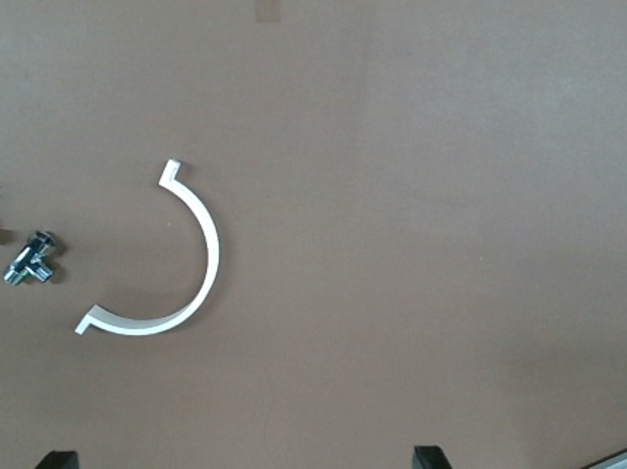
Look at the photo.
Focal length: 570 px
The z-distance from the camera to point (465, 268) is 57 cm.
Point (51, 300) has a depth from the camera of 56 cm.
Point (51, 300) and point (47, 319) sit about 2 cm from each other.
